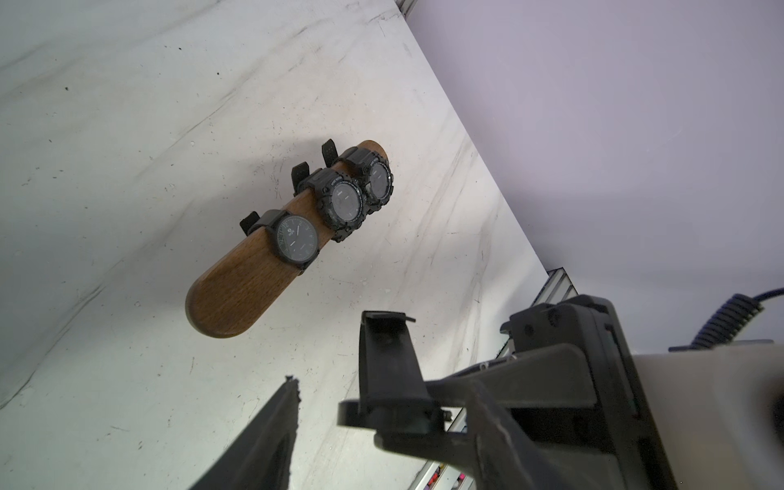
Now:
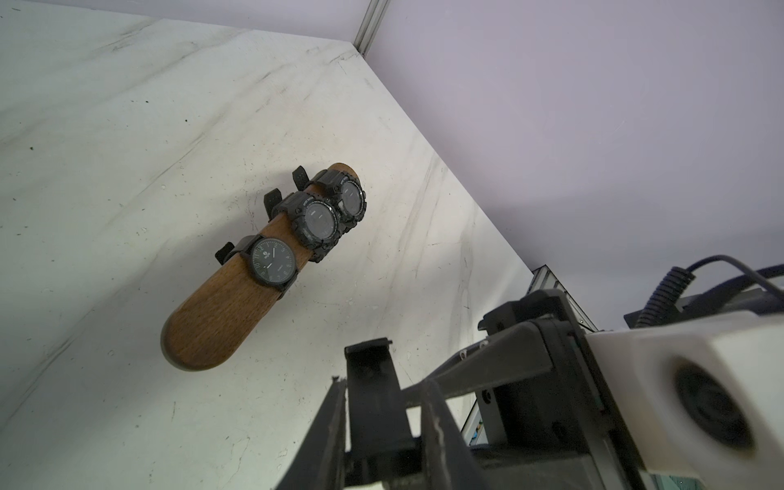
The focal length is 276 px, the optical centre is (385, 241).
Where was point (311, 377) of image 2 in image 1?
[320, 350]
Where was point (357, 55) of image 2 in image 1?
[398, 16]
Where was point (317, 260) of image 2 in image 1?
[338, 240]
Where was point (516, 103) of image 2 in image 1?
[564, 93]
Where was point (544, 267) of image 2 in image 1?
[560, 270]
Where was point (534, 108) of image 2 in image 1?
[583, 101]
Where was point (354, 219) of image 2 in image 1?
[379, 202]
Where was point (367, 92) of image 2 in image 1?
[404, 59]
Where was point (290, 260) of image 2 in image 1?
[312, 239]
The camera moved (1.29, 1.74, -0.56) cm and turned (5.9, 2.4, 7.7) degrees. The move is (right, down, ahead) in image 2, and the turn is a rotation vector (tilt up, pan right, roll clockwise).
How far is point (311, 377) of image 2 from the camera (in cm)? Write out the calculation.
In image 1: (320, 350)
Lens distortion: small, but non-square pixels can throw off triangulation
Estimated depth ≈ 29.5 cm
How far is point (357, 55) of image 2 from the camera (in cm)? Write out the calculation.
In image 1: (398, 16)
Lens distortion: small, but non-square pixels can throw off triangulation
Estimated depth ≈ 69.3 cm
